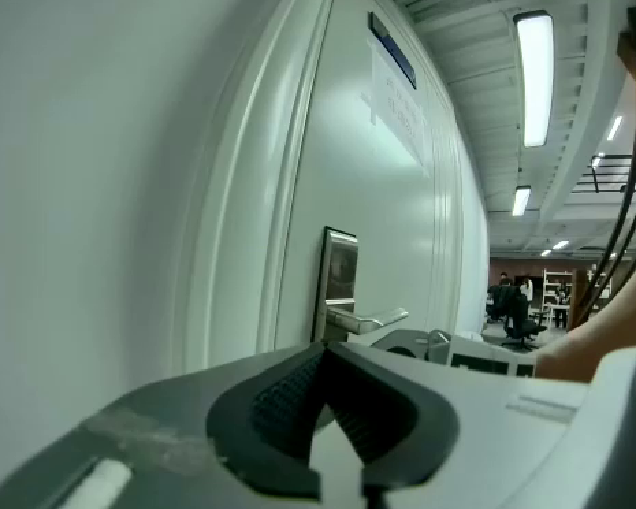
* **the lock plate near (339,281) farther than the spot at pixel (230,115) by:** 146 millimeters
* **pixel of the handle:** (368,322)
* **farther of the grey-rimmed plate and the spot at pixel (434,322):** no grey-rimmed plate in view
